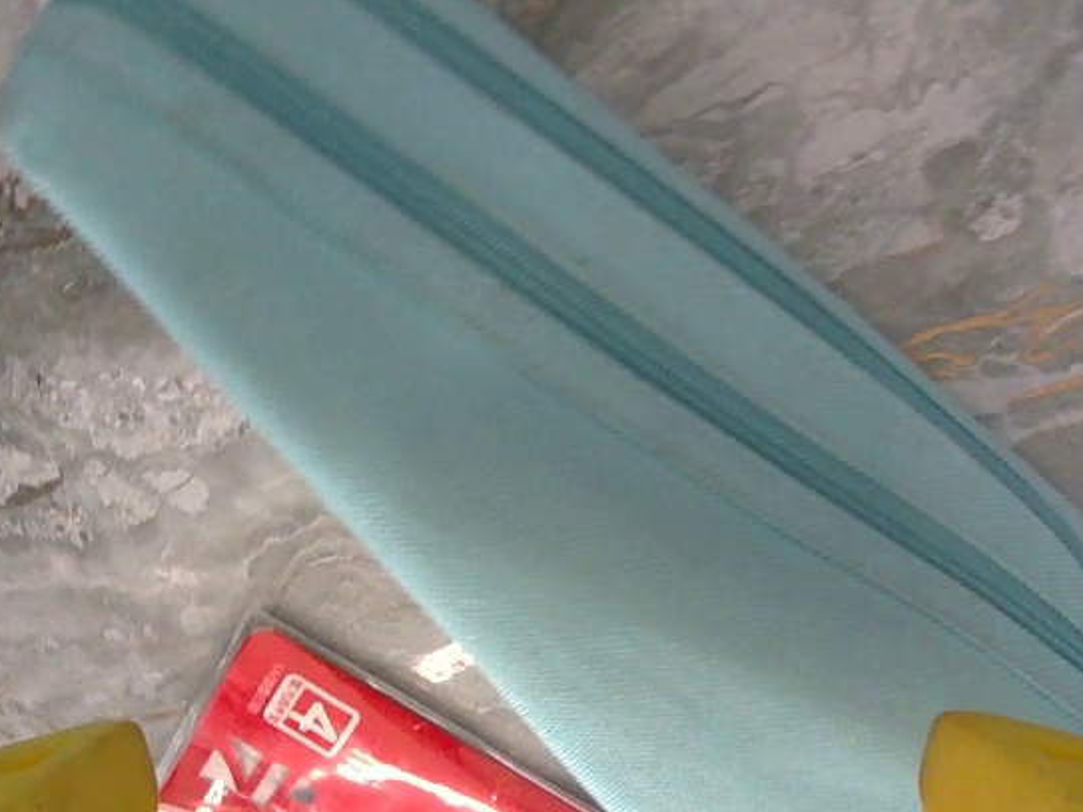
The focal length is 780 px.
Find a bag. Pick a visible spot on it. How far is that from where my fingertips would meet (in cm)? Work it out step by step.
Where the fingertips would meet: pixel (539, 756), depth ≈ 9.3 cm
Bag: pixel (721, 541), depth ≈ 11.3 cm
Ahead = object depth - fingertip depth = 11.3 - 9.3 = 2.0 cm
Right of the fingertips ≈ 2.7 cm
Down from the fingertips ≈ -2.4 cm
Total distance = √(ahead² + right² + down²) = √(2.0² + 2.7² + (-2.4)²) = 4.1 cm
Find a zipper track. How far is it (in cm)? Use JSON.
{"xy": [162, 16], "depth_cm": 10.8}
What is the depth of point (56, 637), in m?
0.218
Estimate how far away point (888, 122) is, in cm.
14.1
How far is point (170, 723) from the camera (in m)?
0.224
